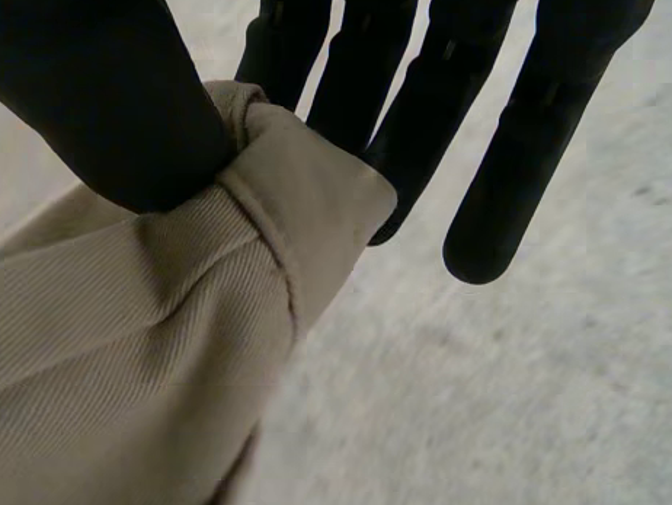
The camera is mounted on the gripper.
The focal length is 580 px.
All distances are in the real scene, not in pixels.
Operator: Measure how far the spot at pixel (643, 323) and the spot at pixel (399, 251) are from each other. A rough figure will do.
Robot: 30 cm
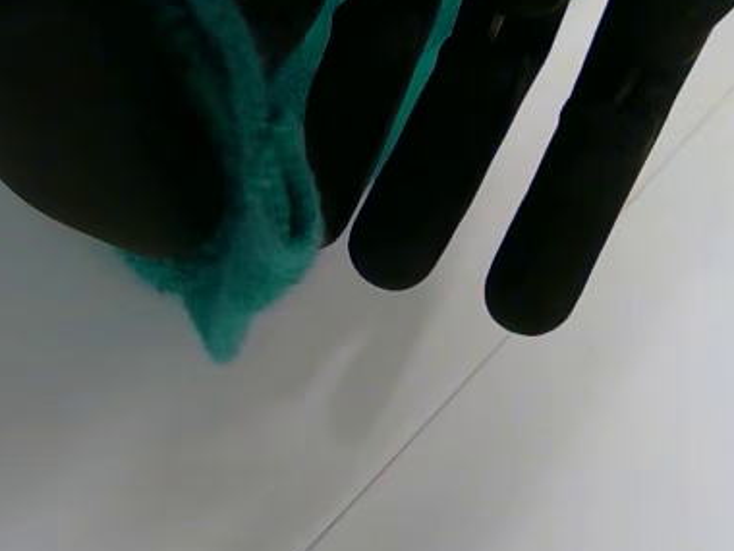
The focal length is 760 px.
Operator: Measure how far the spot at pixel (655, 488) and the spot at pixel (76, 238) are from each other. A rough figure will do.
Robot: 19 cm
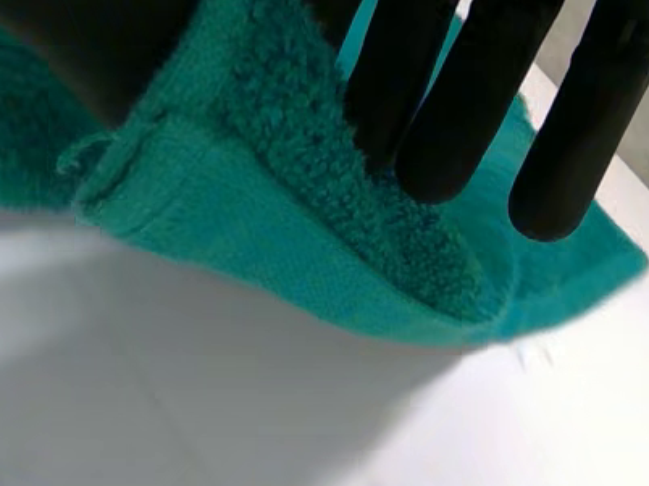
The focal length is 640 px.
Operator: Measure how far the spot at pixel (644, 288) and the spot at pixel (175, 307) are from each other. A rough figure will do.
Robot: 32 cm
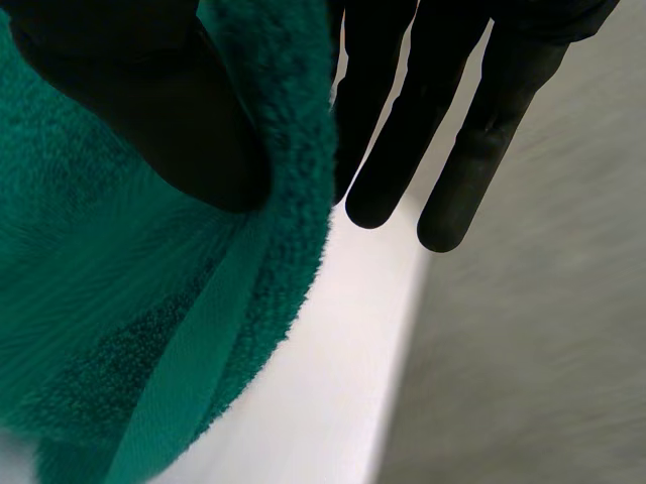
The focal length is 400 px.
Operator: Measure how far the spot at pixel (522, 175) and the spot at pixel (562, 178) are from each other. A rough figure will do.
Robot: 6 cm
